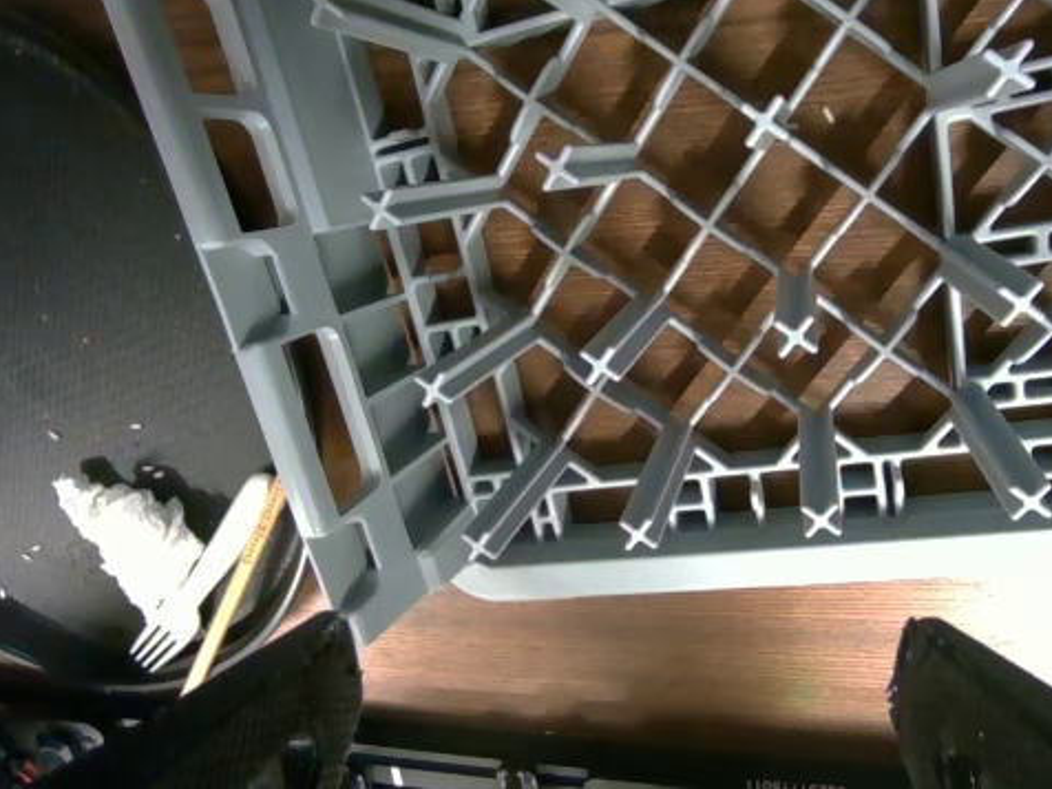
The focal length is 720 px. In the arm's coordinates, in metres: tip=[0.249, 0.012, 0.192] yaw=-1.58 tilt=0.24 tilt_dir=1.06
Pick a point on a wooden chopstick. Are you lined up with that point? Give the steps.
Wooden chopstick: at (237, 580)
Going straight down, the gripper lands at: (740, 325)
Offset right in the picture ~ -0.243 m
Offset up in the picture ~ -0.140 m
Picture right, in the arm's axes = (cos(yaw), sin(yaw)) = (cos(-1.58), sin(-1.58)) = (-0.009, -1.000)
Picture up, in the arm's axes = (-sin(yaw), cos(yaw)) = (1.000, -0.009)
Move = offset right * picture right + offset up * picture up = -0.243 * (-0.009, -1.000) + (-0.140) * (1.000, -0.009) = (-0.138, 0.244) m
Goal = tip + move = (0.249, 0.012) + (-0.138, 0.244) = (0.111, 0.256) m
Distance to move = sqrt((-0.138)**2 + 0.244**2) = 0.280 m
Lined up (within 0.02 m)? 0.280 >= 0.02, so no
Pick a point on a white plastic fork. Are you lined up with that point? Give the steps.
White plastic fork: at (166, 630)
Going straight down, the gripper lands at: (740, 325)
Offset right in the picture ~ -0.316 m
Offset up in the picture ~ -0.197 m
Picture right, in the arm's axes = (cos(yaw), sin(yaw)) = (cos(-1.58), sin(-1.58)) = (-0.009, -1.000)
Picture up, in the arm's axes = (-sin(yaw), cos(yaw)) = (1.000, -0.009)
Move = offset right * picture right + offset up * picture up = -0.316 * (-0.009, -1.000) + (-0.197) * (1.000, -0.009) = (-0.194, 0.318) m
Goal = tip + move = (0.249, 0.012) + (-0.194, 0.318) = (0.055, 0.330) m
Distance to move = sqrt((-0.194)**2 + 0.318**2) = 0.373 m
Lined up (within 0.02 m)? 0.373 >= 0.02, so no
